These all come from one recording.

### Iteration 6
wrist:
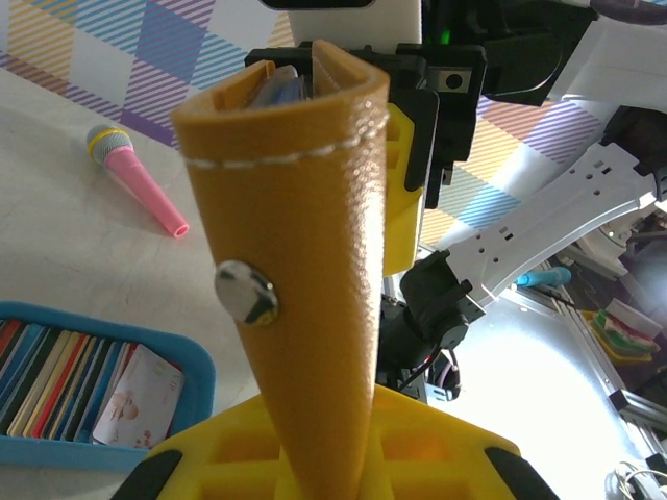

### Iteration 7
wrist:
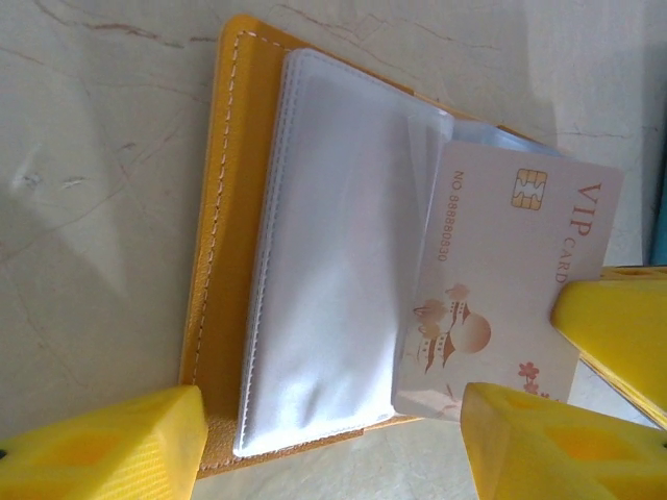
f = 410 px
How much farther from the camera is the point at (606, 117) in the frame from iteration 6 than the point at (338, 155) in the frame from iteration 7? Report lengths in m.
0.568
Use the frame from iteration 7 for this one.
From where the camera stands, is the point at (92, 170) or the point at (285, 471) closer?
point at (92, 170)
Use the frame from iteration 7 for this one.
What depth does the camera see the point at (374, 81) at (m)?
0.100
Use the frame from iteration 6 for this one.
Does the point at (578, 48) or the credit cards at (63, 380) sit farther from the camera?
credit cards at (63, 380)
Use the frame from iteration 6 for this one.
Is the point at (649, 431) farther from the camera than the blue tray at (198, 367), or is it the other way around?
point at (649, 431)
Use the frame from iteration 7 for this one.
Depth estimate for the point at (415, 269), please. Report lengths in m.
0.122
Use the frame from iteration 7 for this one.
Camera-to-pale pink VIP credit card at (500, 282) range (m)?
0.123
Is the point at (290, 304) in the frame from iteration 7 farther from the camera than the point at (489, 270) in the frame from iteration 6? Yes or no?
no
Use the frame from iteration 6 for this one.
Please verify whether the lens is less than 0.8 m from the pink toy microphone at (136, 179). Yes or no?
yes
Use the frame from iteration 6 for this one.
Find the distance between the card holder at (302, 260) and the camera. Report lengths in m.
0.044
